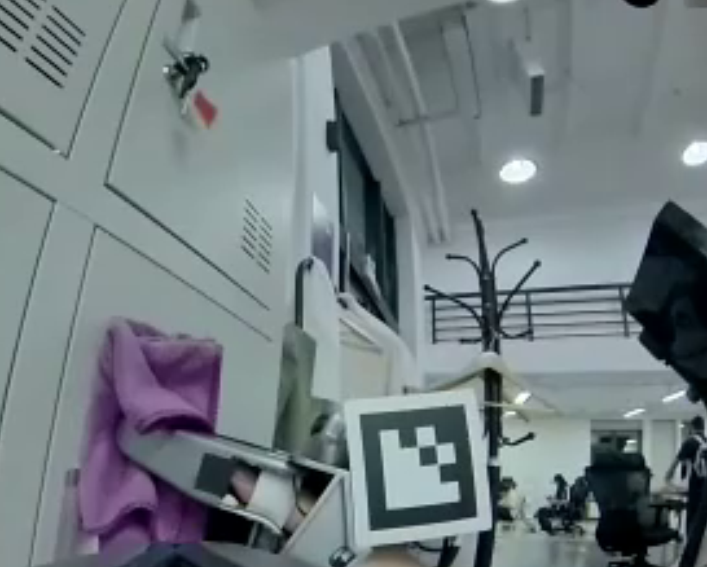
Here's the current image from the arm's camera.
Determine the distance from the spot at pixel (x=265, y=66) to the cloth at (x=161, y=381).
50.2 cm
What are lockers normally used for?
They are used for storing belongings securely.
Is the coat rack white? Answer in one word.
No
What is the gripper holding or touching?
A purple cloth
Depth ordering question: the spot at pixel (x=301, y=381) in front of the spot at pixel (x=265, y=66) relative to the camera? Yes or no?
no
